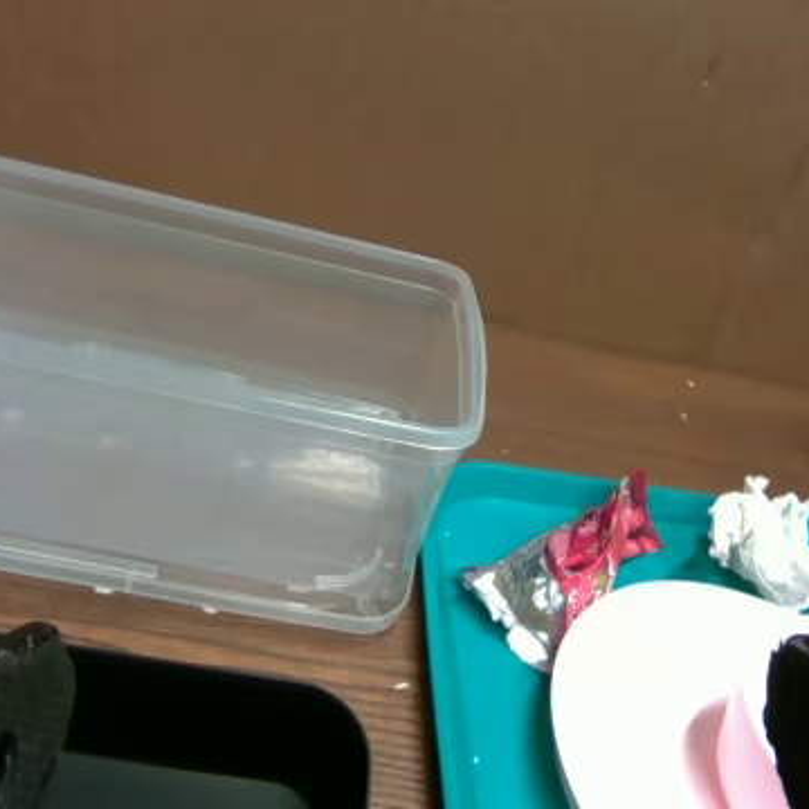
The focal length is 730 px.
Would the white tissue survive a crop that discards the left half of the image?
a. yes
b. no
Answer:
a
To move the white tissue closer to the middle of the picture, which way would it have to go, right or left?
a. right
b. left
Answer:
b
